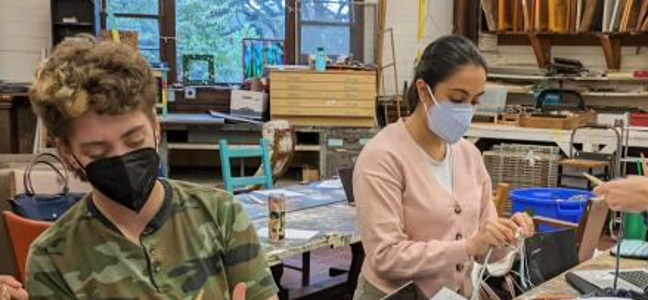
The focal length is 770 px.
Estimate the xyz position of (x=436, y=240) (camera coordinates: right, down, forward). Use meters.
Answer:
(0.33, 0.27, 2.28)

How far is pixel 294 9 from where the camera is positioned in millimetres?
8484

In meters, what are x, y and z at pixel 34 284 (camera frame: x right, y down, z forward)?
(-0.56, 0.26, 1.49)

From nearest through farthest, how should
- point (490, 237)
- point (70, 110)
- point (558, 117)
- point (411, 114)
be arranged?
point (70, 110)
point (490, 237)
point (411, 114)
point (558, 117)

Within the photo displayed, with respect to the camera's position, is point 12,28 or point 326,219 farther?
point 12,28

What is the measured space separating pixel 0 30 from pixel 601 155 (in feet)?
19.5

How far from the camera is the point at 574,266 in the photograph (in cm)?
289

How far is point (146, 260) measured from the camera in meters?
1.56

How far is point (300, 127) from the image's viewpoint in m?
7.39

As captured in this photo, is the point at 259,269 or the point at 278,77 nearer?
the point at 259,269

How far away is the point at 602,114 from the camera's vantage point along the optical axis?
7.55m

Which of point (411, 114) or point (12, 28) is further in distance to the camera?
point (12, 28)

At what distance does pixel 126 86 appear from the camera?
1.52 meters

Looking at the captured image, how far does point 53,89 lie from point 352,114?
6.01 meters

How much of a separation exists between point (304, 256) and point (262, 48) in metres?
3.80

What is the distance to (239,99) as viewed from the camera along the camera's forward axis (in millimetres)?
7803

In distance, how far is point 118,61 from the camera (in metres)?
1.54

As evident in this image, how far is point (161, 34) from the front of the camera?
26.9 ft

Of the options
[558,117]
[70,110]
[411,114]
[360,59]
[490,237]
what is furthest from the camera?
[360,59]

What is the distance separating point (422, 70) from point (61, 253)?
133 cm

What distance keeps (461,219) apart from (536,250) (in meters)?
0.60

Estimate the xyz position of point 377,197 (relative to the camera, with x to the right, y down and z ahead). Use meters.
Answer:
(0.15, 0.14, 2.23)

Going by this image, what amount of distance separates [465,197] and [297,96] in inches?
201
